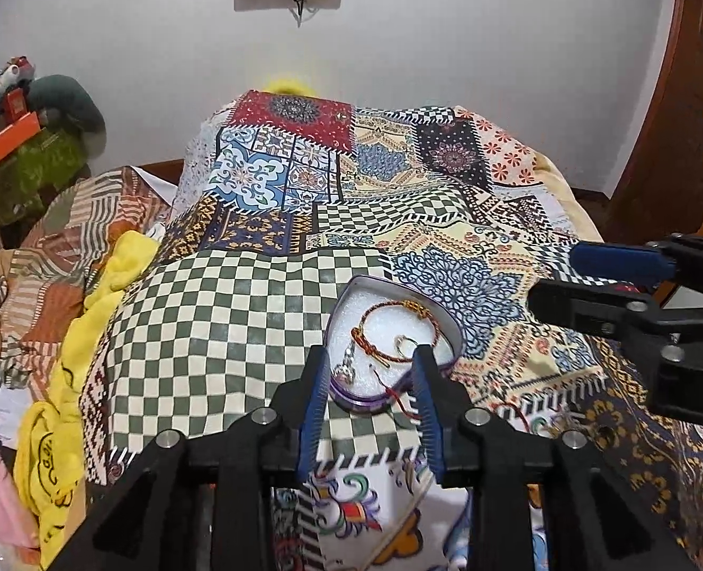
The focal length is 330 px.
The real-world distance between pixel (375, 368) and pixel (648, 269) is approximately 17.5 centimetres.
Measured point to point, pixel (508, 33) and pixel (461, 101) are 42.7 centimetres apart.
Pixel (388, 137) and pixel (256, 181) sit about 32.9 centimetres from each other.
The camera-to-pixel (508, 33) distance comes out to 99.3 centimetres.
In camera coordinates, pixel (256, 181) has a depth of 44.6 centimetres.
